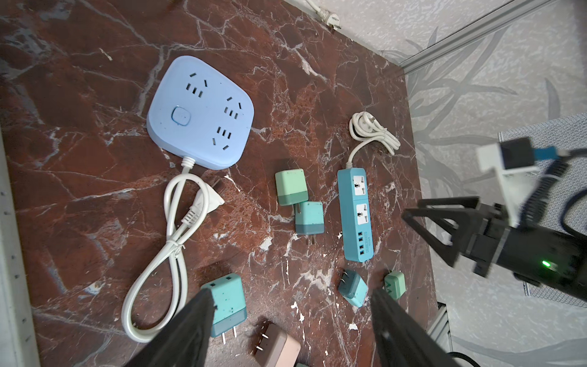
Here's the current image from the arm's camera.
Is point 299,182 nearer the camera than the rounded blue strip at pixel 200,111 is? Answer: no
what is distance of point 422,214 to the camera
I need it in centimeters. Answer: 27 centimetres
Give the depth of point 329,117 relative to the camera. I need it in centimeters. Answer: 40 centimetres
